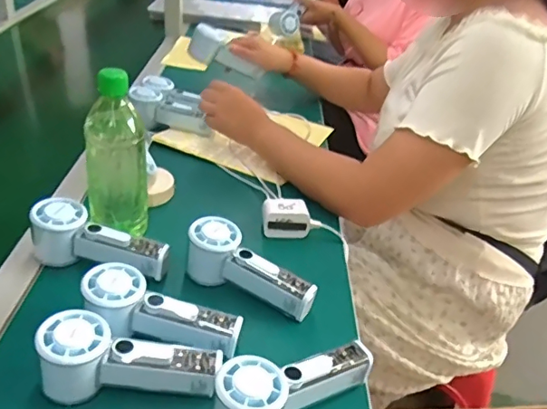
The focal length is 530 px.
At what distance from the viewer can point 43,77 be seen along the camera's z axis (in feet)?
7.799

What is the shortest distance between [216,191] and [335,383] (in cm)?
39.0

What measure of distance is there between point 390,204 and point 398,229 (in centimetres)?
7.4

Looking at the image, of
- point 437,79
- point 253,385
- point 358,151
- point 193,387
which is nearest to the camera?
point 253,385

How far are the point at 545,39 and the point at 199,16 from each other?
100.8 centimetres

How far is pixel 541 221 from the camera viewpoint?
800mm

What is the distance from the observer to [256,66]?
102.7 centimetres

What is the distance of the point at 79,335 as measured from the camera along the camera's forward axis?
0.433 m

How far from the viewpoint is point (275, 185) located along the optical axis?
2.529ft

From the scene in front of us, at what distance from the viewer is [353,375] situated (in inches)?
18.51

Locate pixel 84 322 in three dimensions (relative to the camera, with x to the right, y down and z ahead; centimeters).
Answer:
(-16.0, 10.0, 44.6)

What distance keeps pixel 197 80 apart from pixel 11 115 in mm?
577

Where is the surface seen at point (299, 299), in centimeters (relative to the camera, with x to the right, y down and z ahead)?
(2.7, 9.7, 54.0)

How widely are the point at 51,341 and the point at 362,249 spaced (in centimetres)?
56.6

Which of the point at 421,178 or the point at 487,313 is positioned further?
the point at 487,313

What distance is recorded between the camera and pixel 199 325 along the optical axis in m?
0.496

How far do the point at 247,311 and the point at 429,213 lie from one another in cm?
36.6

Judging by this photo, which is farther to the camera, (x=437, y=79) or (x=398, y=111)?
(x=398, y=111)

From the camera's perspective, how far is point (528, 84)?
65.1 centimetres

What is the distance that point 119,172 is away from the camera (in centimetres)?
58.9

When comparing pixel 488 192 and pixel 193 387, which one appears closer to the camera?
pixel 193 387

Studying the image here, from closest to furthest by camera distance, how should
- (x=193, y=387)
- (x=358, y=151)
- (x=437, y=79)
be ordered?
(x=193, y=387) → (x=437, y=79) → (x=358, y=151)

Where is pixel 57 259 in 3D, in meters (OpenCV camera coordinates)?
(-0.238, 0.060, 0.579)
